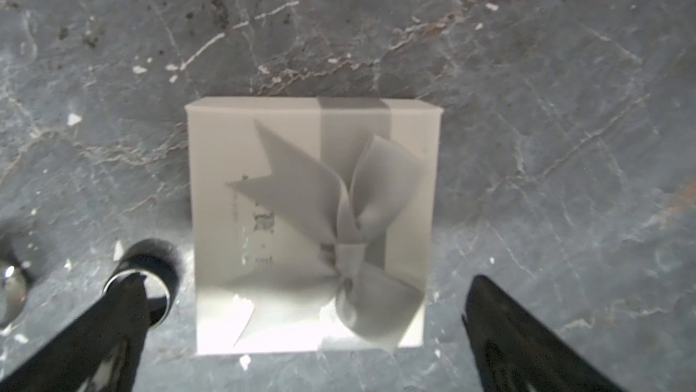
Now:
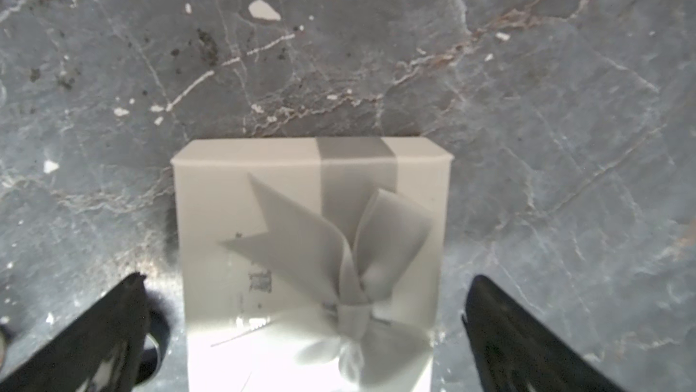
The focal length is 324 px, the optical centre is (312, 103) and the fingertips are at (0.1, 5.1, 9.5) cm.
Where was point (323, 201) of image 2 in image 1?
[323, 147]
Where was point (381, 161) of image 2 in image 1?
[376, 111]
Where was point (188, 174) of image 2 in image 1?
[199, 118]
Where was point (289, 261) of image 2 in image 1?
[290, 203]
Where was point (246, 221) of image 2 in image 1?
[251, 164]
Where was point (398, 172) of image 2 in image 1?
[392, 122]
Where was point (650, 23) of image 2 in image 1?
out of view
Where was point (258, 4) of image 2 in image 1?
out of view
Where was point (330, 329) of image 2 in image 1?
[327, 268]
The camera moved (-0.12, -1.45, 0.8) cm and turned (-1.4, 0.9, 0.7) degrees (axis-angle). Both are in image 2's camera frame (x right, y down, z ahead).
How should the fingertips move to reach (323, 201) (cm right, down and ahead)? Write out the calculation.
In image 1: (323, 147)
Lens distortion: small
Corrected for the turn = (323, 147) rotated by (1.4, -0.9, -0.7) degrees = (318, 139)
Parallax in y = 139 - 201 = -62 px
Pixels from centre = 139 - 103 = 36 px
Depth = (focal length * move down - pixels from centre * move ahead) / parallax = (324 * (-1.45) - 36 * 0.8) / (-62) = (-469.8 - 28.8) / (-62) = -498.6 / (-62) = 8.0 cm
Right of the camera = (x - centre x) * depth / focal length = (323 - 312) * 8.0 / 324 = 0.3 cm
Down from the camera = (y - centre y) * depth / focal length = (201 - 103) * 8.0 / 324 = 2.4 cm
From the fingertips = (right, down, depth) - fingertips = (0.3, 2.4, 8.0) - (0.1, 5.1, 9.5) = (0.2, -2.7, -1.5) cm
Would closing now pinch that exact spot? no
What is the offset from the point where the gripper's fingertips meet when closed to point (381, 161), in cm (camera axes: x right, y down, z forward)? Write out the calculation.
In image 1: (376, 111)
Lens distortion: small
Corrected for the turn = (376, 111) rotated by (1.4, -0.9, -0.7) degrees = (371, 102)
Parallax in y = 102 - 161 = -59 px
Pixels from centre = 102 - 103 = -1 px
Depth = (focal length * move down - pixels from centre * move ahead) / parallax = (324 * (-1.45) - (-1) * 0.8) / (-59) = (-469.8 - (-0.8)) / (-59) = -469 / (-59) = 7.9 cm
Right of the camera = (x - centre x) * depth / focal length = (381 - 312) * 7.9 / 324 = 1.7 cm
Down from the camera = (y - centre y) * depth / focal length = (161 - 103) * 7.9 / 324 = 1.4 cm
From the fingertips = (right, down, depth) - fingertips = (1.7, 1.4, 7.9) - (0.1, 5.1, 9.5) = (1.6, -3.7, -1.6) cm
Would closing now pinch that exact spot? no
